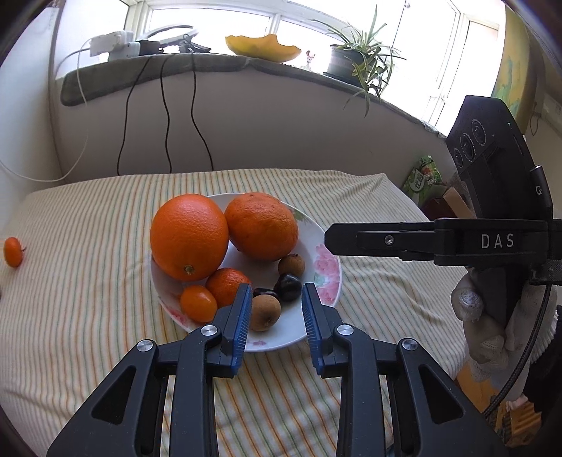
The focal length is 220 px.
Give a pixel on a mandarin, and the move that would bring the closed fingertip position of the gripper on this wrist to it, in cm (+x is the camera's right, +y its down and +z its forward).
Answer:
[227,285], offset (-3.6, 0.4, 2.3)

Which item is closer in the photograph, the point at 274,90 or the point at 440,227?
the point at 440,227

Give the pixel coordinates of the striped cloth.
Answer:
[88, 299]

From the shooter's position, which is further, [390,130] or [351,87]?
[390,130]

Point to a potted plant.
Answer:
(355,60)

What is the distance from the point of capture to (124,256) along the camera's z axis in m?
0.19

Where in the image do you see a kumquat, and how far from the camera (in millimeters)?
(198, 304), 137 millimeters

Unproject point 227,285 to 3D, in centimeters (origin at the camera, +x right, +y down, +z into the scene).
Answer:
(-3.6, 3.9, 15.3)

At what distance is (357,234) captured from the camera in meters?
0.11

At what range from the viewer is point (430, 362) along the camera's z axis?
0.05 m

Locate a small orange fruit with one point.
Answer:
[13, 251]

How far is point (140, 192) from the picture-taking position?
0.26 meters

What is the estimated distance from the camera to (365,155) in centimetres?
62.3

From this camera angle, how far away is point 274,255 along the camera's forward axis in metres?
0.19

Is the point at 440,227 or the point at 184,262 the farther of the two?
the point at 184,262

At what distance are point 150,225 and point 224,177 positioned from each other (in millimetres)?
146

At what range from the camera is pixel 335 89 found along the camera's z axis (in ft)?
1.43

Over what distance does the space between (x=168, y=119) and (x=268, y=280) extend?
38.3 centimetres

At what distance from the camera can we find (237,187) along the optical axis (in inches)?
12.49

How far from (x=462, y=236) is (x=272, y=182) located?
30.8 centimetres

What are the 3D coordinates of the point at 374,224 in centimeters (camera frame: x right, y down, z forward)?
(5.3, -0.5, 10.8)

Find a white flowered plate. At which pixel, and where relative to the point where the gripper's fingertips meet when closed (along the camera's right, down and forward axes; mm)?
(325, 271), offset (48, 2, 76)

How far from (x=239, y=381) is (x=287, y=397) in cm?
4.0
